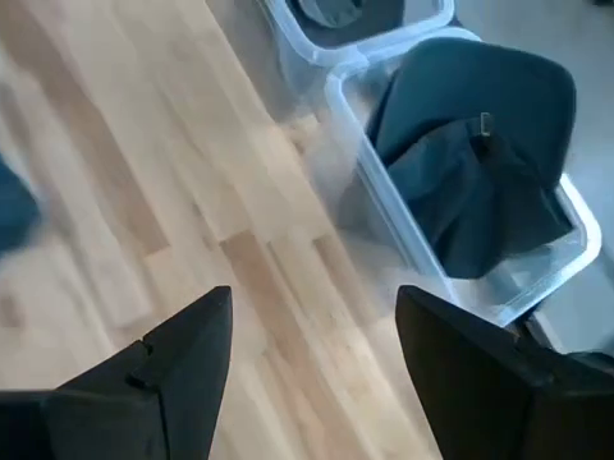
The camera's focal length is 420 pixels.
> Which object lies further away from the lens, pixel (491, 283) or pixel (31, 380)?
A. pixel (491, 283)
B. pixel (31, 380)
A
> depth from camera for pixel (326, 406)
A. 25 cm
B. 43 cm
B
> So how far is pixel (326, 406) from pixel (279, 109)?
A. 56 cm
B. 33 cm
B
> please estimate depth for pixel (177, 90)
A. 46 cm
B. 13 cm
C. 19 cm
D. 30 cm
A
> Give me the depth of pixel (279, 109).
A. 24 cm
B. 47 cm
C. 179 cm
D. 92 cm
B
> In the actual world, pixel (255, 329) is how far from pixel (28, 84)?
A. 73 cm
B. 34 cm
B
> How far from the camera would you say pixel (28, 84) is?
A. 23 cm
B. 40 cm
B
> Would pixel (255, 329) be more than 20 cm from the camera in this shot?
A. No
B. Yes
B
